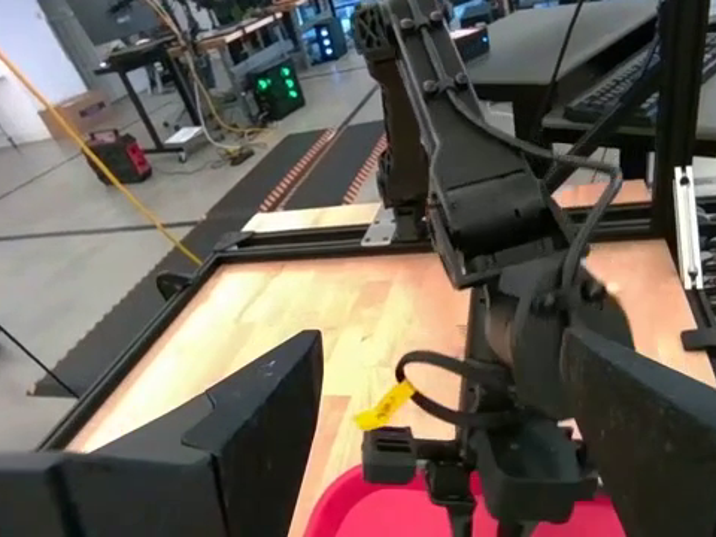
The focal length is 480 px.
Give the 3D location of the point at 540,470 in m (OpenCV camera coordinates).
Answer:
(0.101, 0.111, 0.256)

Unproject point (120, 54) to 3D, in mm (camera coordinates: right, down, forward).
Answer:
(-1959, -1774, 4164)

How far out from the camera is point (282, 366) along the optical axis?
3.41 inches

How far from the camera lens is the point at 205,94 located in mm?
4678

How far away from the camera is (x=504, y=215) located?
295 mm

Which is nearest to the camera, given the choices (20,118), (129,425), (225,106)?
(129,425)

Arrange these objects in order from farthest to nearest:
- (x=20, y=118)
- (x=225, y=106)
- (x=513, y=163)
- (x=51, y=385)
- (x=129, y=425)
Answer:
(x=20, y=118)
(x=225, y=106)
(x=51, y=385)
(x=129, y=425)
(x=513, y=163)

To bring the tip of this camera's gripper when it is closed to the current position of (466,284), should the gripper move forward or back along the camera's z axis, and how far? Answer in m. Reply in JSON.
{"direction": "forward", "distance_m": 0.183}

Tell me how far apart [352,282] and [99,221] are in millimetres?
3658

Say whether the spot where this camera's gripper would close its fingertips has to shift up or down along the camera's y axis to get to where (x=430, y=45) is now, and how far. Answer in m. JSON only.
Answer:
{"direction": "up", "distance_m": 0.184}

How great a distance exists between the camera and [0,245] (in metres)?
3.922

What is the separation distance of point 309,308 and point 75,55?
6.144 m

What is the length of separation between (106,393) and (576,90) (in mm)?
961

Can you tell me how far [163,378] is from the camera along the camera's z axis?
0.680 metres

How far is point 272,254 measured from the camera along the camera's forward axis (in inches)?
33.87

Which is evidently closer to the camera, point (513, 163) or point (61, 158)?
point (513, 163)

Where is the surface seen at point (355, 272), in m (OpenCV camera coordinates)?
(-0.002, 0.006, 0.767)

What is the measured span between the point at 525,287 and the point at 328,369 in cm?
40.1

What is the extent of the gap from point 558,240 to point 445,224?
0.072m

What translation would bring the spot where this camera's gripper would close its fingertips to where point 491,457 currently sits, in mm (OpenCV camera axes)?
(57, 87, 159)

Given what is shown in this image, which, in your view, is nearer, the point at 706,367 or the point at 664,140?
the point at 706,367

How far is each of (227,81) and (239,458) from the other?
5.490 m

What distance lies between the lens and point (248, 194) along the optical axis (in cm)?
351.2

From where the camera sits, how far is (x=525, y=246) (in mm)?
298

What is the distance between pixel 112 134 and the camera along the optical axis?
438.0 cm

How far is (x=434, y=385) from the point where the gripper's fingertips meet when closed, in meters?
0.447
